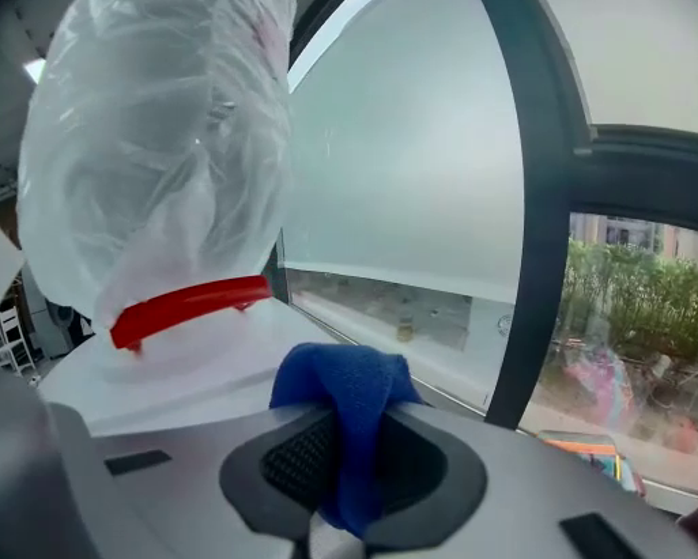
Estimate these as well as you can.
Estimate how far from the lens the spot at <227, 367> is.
Somewhere near 0.115 meters.

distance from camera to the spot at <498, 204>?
The camera is 0.404 meters from the spot at <498, 204>.

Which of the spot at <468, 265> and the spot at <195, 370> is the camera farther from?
The more distant is the spot at <468, 265>.

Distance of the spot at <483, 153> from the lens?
That's 0.406 meters.

